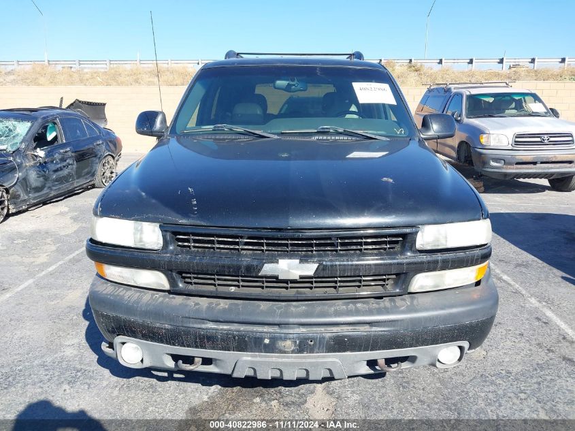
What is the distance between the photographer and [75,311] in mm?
3779

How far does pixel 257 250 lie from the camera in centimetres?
214

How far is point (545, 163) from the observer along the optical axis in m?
7.98

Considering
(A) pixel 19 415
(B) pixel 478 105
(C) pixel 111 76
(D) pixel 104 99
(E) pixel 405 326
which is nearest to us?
(E) pixel 405 326

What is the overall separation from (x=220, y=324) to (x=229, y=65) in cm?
254

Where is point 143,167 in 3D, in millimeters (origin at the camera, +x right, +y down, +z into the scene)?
(-873, -290, 2732)

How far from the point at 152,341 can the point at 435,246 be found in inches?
57.6

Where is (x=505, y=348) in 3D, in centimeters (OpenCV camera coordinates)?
(156, 95, 321)

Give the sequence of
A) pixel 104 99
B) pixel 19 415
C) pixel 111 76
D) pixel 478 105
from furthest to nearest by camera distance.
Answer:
pixel 111 76
pixel 104 99
pixel 478 105
pixel 19 415

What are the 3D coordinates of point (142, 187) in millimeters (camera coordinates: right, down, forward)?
(-782, -151, 2426)

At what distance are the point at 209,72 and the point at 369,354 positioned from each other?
279cm

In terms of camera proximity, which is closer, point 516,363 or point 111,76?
point 516,363

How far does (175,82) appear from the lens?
29453mm

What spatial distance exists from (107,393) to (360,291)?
66.4 inches

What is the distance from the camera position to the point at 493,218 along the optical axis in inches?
265

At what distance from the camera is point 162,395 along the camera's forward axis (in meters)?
2.69

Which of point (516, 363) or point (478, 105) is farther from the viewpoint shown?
point (478, 105)

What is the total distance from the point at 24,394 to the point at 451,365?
248cm

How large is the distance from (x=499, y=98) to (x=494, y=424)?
869cm

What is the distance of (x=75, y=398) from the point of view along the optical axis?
2660mm

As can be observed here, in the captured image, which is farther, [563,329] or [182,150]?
[563,329]

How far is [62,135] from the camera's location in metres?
7.71

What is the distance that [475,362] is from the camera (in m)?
3.05
